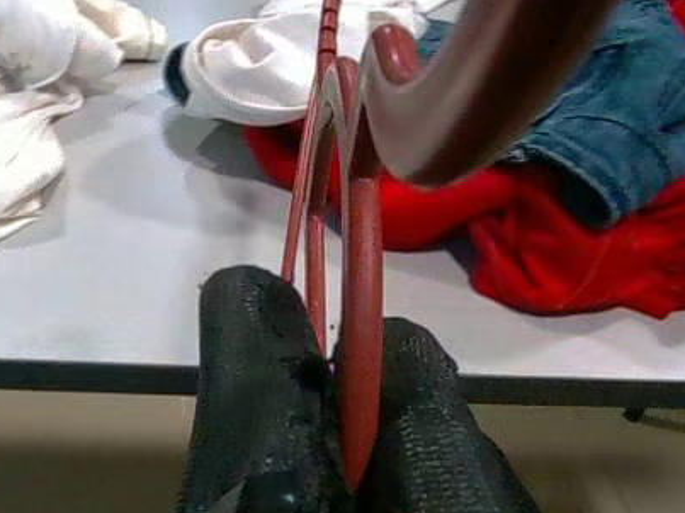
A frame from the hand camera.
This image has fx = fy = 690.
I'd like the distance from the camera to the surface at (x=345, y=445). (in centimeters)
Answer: 6.6 cm
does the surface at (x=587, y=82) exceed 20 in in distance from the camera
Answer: nope
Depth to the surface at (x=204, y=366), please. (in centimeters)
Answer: 7.3 cm
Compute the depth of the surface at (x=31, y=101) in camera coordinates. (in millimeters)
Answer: 399 mm
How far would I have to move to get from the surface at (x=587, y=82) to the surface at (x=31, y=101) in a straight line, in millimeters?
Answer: 311 mm
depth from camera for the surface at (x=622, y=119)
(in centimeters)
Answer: 30.1 cm
